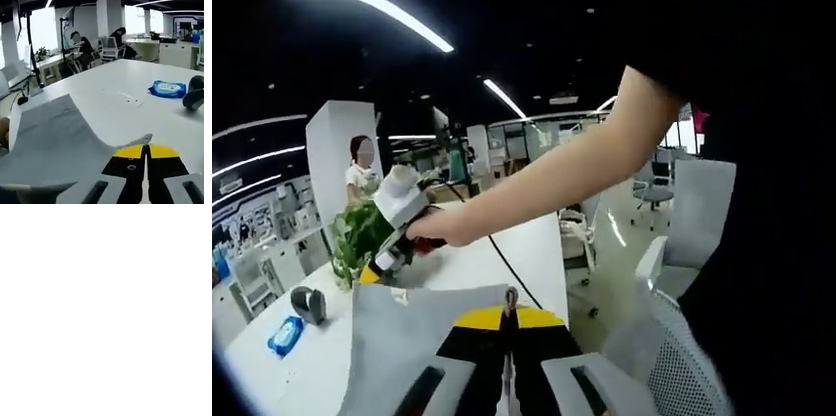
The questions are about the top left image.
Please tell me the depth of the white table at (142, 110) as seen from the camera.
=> 47.0 cm.
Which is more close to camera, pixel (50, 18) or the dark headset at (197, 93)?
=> The dark headset at (197, 93).
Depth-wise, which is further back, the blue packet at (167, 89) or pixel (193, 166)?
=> The blue packet at (167, 89).
